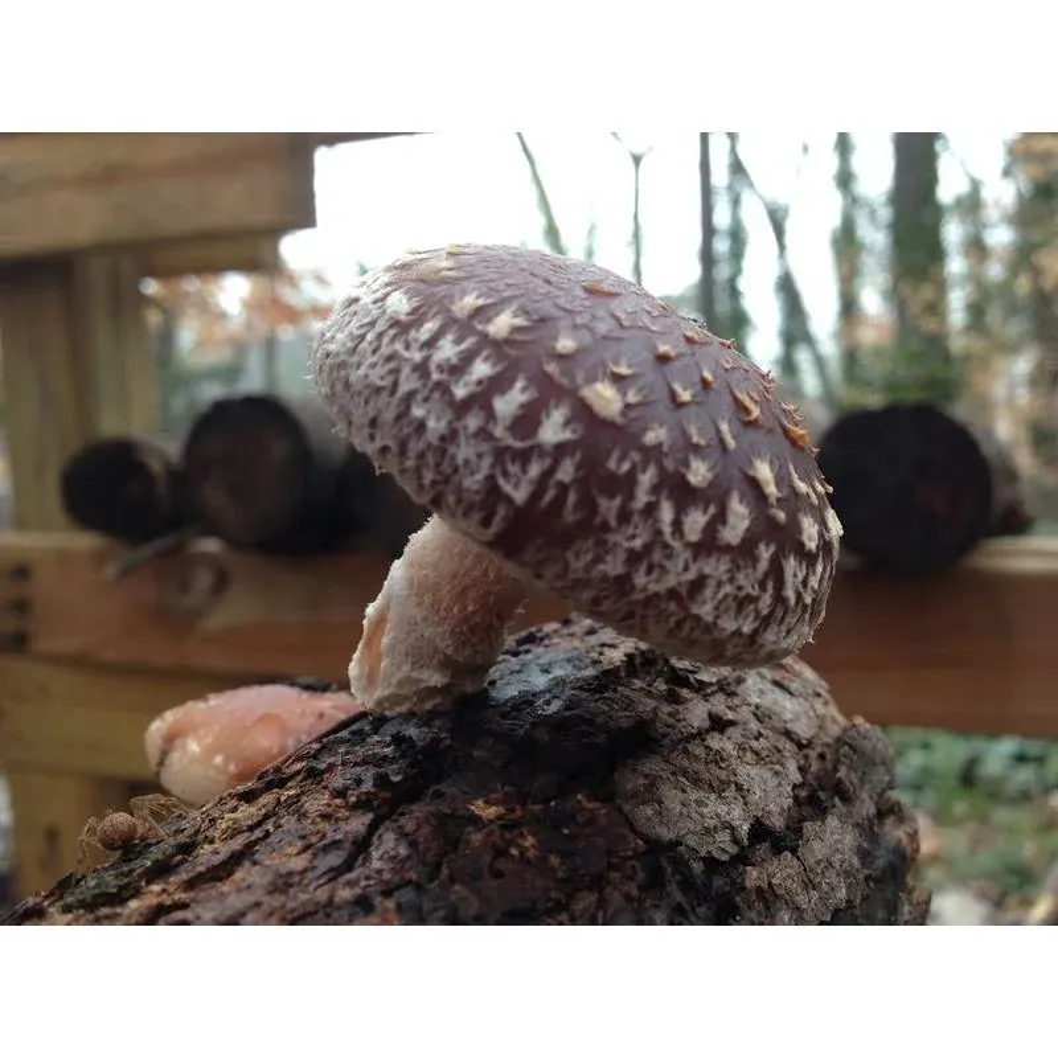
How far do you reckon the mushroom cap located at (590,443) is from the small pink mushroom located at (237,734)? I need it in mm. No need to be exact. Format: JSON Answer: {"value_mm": 93}
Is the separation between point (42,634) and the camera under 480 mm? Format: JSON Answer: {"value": true}
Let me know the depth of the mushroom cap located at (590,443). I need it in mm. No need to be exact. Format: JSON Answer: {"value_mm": 190}
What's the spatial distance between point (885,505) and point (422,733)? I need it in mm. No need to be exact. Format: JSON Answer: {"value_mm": 130}
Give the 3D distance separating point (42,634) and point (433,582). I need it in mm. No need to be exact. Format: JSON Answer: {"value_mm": 142}
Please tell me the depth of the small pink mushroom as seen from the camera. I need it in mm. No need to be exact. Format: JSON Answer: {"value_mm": 242}
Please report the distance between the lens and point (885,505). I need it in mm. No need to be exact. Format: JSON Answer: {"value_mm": 301}
